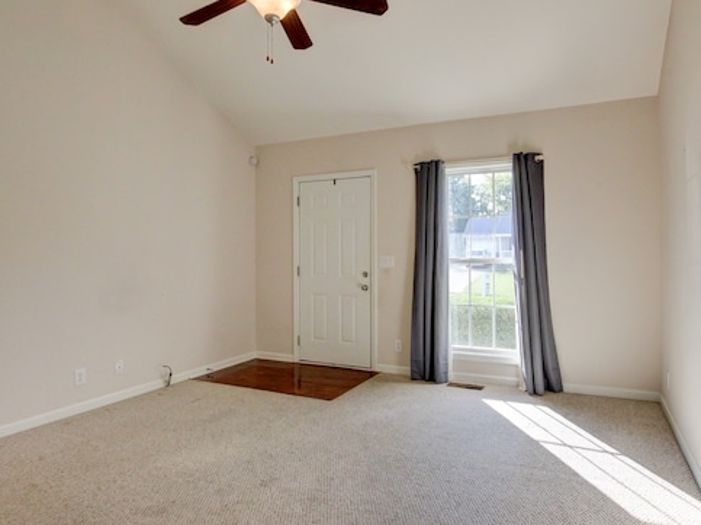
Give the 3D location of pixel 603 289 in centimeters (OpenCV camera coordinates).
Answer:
(216, 23, 370)

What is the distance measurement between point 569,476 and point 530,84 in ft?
9.78

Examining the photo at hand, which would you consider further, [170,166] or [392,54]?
[170,166]

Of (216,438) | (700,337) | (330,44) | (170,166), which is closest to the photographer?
(700,337)

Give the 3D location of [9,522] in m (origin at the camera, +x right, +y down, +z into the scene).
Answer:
(-1.56, 1.20, 2.29)

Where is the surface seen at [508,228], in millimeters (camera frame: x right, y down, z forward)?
(1503, -323, 4155)

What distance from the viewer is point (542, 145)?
391cm

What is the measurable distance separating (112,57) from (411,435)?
384 centimetres

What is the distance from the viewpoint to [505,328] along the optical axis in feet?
13.8

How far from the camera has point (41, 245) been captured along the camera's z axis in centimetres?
351

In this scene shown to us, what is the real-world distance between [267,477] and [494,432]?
1525mm

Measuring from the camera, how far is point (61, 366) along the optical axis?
12.0ft

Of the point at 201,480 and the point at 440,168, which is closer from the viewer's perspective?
the point at 201,480

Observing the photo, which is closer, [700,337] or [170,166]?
[700,337]

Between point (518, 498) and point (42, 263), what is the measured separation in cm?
352

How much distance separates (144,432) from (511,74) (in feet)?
12.8

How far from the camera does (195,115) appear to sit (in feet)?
15.6

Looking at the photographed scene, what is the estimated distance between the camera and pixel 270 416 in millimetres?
3563

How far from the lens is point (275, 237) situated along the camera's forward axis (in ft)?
17.8

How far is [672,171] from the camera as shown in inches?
116

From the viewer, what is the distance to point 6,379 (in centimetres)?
336

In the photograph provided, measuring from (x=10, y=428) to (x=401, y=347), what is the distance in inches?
123

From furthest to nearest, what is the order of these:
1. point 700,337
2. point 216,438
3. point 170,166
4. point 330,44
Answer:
point 170,166
point 330,44
point 216,438
point 700,337
